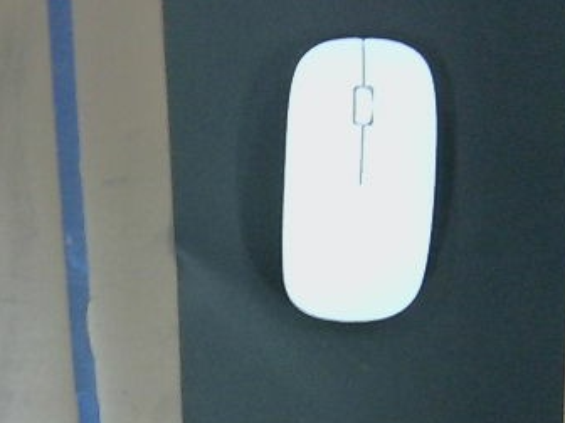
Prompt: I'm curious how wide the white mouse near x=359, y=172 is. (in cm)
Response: 6 cm

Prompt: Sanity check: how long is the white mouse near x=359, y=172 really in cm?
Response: 11 cm

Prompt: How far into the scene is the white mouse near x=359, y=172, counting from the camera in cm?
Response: 30 cm

